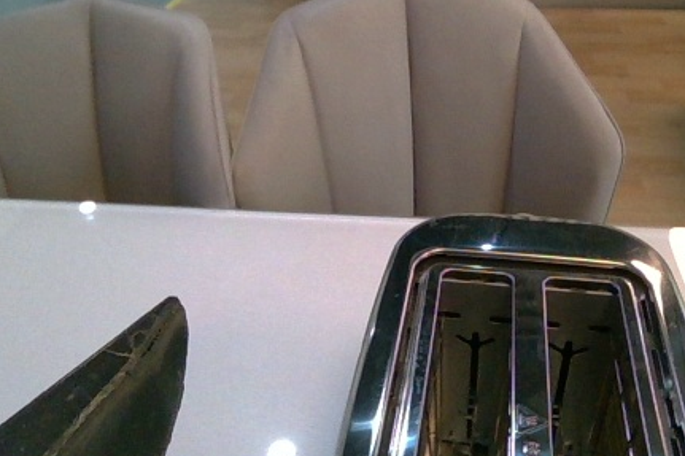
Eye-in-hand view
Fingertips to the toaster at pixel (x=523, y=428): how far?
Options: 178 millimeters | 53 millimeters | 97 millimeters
178 millimeters

